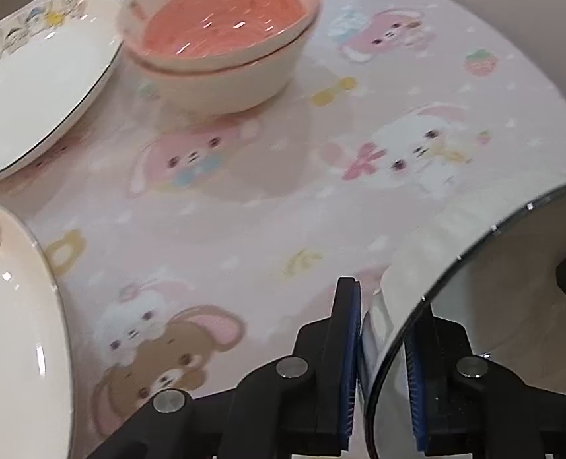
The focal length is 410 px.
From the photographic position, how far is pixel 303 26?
19.5cm

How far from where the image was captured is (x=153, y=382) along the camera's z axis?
0.617 feet

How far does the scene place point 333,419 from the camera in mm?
74

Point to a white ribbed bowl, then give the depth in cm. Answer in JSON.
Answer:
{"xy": [513, 332], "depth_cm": 13.3}

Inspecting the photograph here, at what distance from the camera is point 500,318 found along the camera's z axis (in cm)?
13.1

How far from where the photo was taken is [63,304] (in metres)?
0.21

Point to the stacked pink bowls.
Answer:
(223, 47)

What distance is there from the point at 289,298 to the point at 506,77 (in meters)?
0.23

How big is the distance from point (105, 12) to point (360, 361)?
340 mm

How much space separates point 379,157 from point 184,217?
0.12 meters

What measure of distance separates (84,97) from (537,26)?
0.46 meters

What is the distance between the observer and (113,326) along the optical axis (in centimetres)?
20.2

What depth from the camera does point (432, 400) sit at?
2.89 inches

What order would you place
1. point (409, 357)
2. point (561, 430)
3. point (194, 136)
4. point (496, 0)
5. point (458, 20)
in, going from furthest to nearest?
point (496, 0)
point (458, 20)
point (194, 136)
point (409, 357)
point (561, 430)

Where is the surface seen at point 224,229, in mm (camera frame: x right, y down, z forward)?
(-32, 0, 221)

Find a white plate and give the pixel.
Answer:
(22, 94)

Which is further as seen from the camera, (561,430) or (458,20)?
(458,20)

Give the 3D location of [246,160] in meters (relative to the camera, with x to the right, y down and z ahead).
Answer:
(-0.022, -0.040, 0.240)

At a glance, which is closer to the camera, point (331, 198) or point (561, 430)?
point (561, 430)

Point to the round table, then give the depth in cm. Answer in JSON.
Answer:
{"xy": [275, 200], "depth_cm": 22.7}

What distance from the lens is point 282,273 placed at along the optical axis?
208 millimetres
